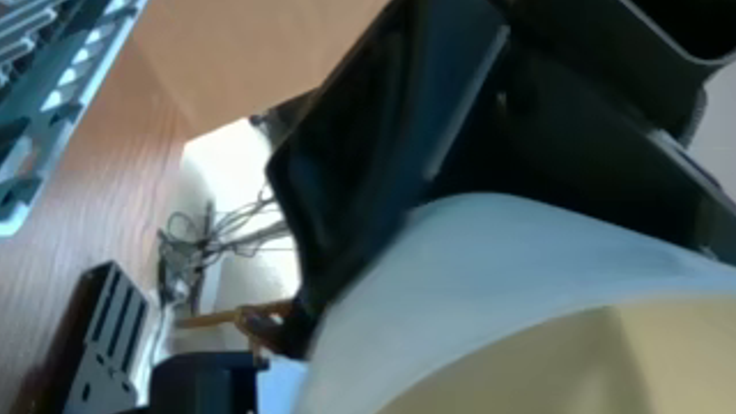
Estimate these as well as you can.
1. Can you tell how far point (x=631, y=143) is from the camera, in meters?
0.177 m from the camera.
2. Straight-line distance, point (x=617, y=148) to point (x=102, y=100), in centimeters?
Just about 68.7 cm.
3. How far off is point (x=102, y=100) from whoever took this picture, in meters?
Estimated at 0.769 m.
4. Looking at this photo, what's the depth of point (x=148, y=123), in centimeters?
The camera is 85.2 cm from point (x=148, y=123).
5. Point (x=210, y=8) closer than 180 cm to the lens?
yes
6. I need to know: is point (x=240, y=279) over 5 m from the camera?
no
